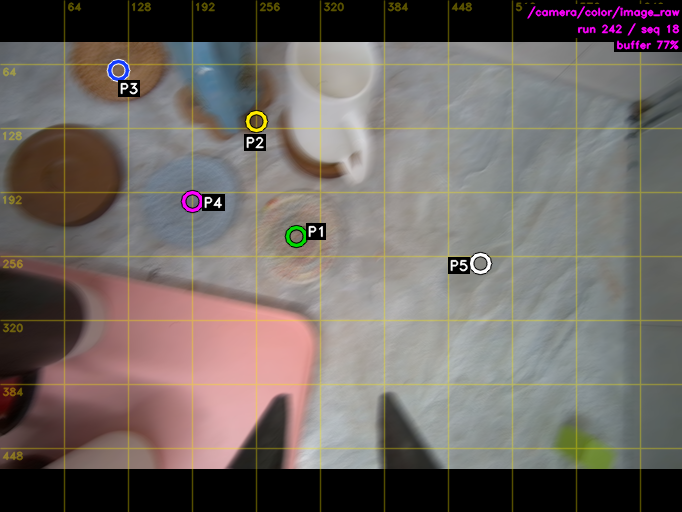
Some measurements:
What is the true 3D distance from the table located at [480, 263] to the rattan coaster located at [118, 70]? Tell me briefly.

Estimated: 0.503 m.

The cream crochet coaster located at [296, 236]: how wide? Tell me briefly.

I'd say 0.106 m.

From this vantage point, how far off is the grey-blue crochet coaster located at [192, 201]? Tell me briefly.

Around 0.279 m.

